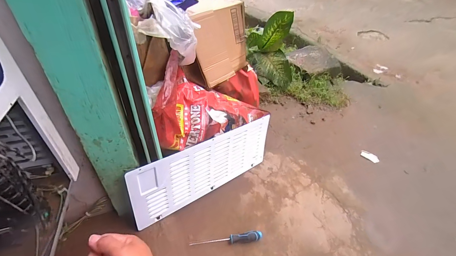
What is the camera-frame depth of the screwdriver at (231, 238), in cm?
78.6
